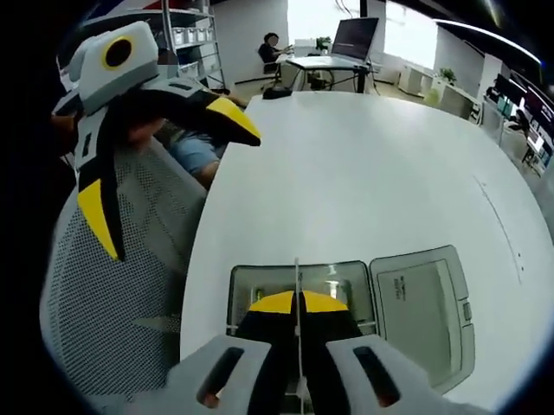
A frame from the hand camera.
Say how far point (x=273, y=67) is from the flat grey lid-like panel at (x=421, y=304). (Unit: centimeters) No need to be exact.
Around 394 centimeters.
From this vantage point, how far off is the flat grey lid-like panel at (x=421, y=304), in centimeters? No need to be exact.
Around 13 centimeters.
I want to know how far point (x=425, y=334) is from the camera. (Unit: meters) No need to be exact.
Around 0.11 meters.
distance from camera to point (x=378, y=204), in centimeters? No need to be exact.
Around 24 centimeters.
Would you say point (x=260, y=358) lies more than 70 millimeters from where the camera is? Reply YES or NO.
NO.
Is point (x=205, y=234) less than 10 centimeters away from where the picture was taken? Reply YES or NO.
NO.
